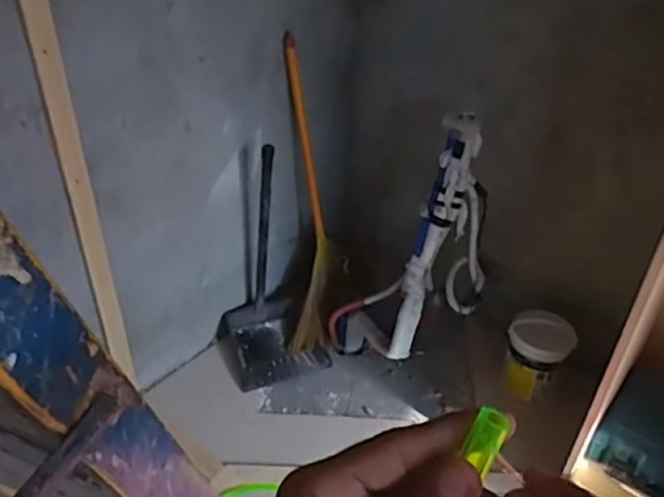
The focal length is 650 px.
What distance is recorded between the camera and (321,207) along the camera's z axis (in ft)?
6.18

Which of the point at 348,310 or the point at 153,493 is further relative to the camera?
the point at 348,310

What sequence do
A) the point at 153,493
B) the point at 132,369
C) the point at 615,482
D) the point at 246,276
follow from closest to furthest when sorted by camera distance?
1. the point at 153,493
2. the point at 615,482
3. the point at 132,369
4. the point at 246,276

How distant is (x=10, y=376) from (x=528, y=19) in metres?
1.45

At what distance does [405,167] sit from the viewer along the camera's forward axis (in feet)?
5.92

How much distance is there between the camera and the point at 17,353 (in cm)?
45.3

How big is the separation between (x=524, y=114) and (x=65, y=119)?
1072mm

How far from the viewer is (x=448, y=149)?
4.978 feet

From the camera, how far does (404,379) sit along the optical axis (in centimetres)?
184.1

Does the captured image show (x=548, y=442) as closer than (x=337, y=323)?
Yes

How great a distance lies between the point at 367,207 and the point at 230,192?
1.395 feet

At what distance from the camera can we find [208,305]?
176.8cm

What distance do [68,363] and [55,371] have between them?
0.041ft

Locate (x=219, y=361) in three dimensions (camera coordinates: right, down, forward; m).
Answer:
(-0.318, 0.318, 1.825)

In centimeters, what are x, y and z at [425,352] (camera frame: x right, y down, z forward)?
(26.7, 29.7, 185.5)

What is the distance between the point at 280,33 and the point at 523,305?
37.01 inches

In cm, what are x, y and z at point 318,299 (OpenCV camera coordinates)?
(-4.1, 15.8, 199.1)

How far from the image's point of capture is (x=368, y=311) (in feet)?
6.14

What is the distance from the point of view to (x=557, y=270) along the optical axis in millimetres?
1666

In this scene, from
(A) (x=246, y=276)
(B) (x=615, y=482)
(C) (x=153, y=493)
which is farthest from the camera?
(A) (x=246, y=276)

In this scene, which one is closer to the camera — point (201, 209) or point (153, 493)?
point (153, 493)

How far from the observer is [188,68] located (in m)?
1.45

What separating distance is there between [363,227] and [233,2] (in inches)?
29.24
